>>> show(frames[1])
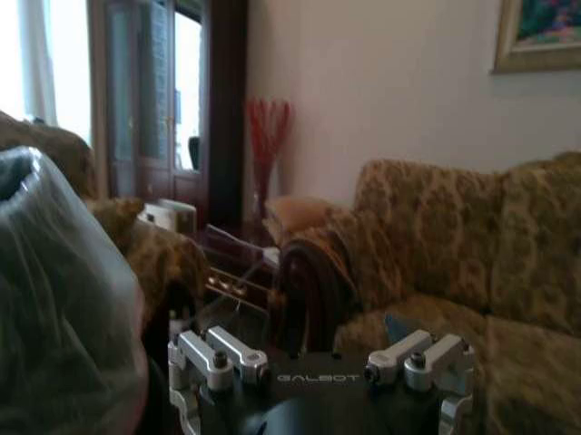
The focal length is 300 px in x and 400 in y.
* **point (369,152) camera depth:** 2.08 m
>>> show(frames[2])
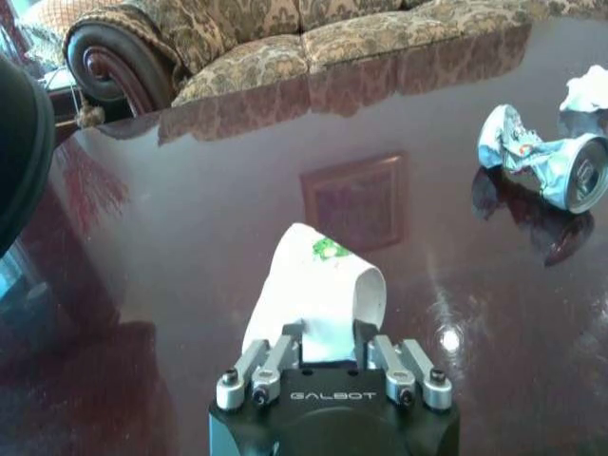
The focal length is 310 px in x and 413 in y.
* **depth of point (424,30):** 1.15 m
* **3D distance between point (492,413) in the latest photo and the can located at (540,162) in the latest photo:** 0.22 m
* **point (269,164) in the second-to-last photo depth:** 2.34 m
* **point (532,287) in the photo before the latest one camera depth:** 1.36 m
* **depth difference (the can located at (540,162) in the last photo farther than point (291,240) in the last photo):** 0.07 m
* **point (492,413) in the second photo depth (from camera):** 0.20 m
